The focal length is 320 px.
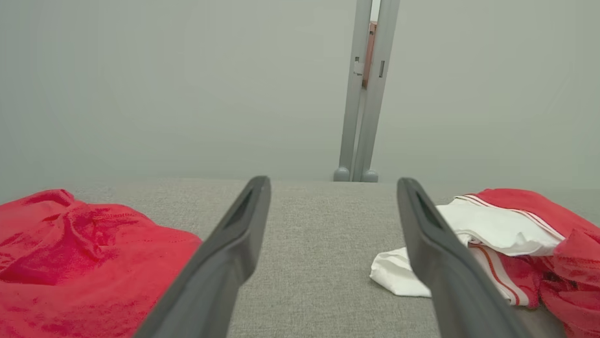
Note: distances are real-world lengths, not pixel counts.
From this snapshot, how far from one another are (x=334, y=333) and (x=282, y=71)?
55.0cm

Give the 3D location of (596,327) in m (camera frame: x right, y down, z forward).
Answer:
(0.197, 0.106, 0.189)

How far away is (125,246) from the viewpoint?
0.788ft

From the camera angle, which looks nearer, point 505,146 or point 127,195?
point 127,195

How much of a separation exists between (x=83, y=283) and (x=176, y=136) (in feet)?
1.763

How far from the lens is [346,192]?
1.397 ft

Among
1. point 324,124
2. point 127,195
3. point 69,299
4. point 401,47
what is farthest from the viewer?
point 324,124

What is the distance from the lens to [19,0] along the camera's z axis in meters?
0.582

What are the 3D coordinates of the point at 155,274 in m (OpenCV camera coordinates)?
(-0.094, 0.068, 0.212)

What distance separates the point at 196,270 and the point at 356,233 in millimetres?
276

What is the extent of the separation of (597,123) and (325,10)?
0.752m

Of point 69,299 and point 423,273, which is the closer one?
point 423,273

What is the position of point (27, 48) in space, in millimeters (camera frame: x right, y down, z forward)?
(-519, -229, 620)

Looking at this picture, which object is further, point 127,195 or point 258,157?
point 258,157

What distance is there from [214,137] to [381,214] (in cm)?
47.4

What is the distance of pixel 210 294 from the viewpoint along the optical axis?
2.61 inches

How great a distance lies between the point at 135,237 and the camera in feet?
0.830

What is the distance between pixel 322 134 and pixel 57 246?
56.1cm

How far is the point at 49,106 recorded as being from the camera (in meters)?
0.671

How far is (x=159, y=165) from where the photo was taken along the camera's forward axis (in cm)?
74.7

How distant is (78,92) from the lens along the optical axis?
2.178 feet

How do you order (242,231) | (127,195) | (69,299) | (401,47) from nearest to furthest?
(242,231) < (69,299) < (127,195) < (401,47)

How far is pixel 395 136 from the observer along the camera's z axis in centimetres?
73.3
